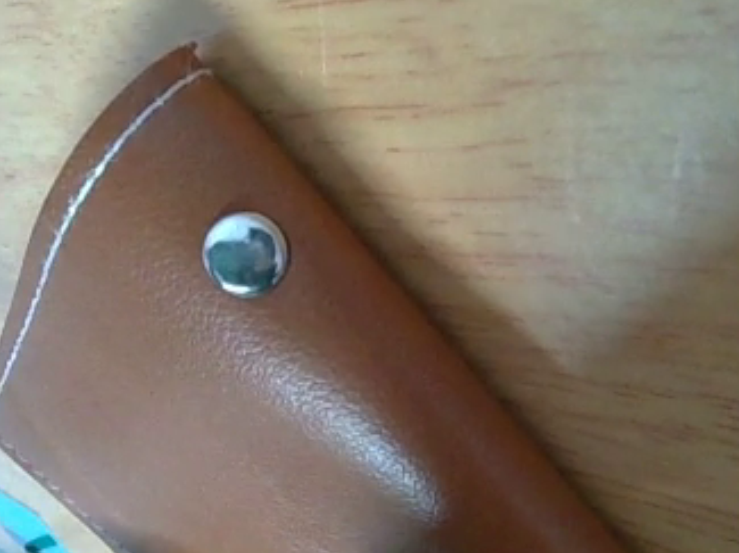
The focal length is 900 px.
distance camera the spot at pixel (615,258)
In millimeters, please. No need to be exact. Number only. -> 61
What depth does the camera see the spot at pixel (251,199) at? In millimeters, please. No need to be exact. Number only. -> 72
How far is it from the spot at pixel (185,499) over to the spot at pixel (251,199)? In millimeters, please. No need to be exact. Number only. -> 45
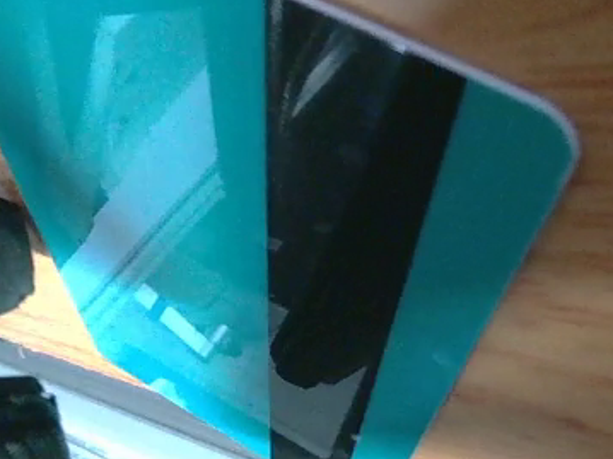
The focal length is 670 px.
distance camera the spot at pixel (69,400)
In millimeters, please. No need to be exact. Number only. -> 189
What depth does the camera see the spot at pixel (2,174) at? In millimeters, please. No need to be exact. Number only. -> 81
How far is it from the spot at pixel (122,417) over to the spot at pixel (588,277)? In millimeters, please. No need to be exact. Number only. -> 153
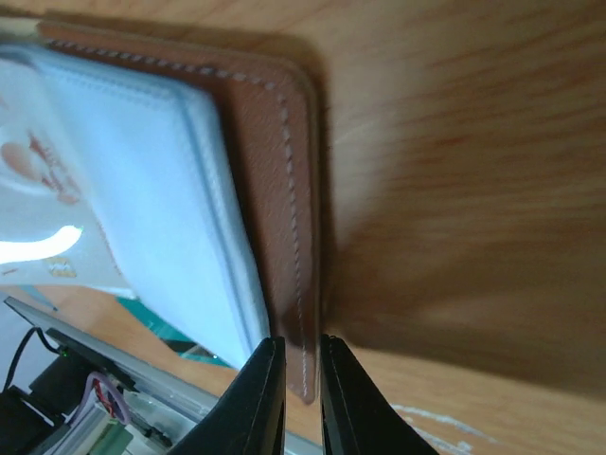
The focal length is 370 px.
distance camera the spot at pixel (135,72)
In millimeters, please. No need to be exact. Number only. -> 63
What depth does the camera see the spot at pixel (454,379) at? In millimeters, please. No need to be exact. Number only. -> 84
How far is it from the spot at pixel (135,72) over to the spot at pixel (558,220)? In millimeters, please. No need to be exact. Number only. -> 68
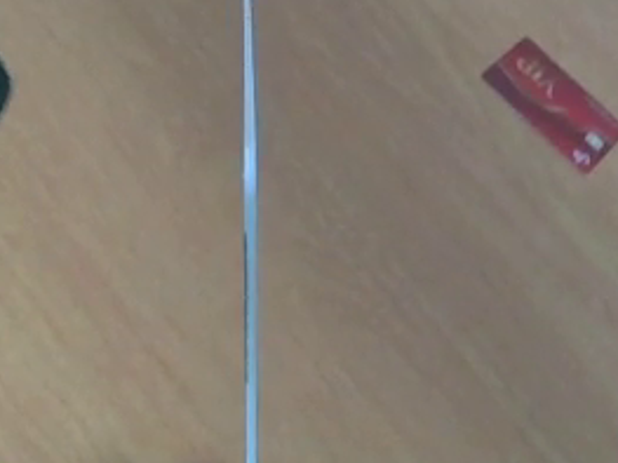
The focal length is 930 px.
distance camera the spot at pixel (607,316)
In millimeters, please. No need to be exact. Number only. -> 513
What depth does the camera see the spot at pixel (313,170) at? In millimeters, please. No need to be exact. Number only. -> 490
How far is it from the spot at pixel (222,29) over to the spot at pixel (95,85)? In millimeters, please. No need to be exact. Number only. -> 84
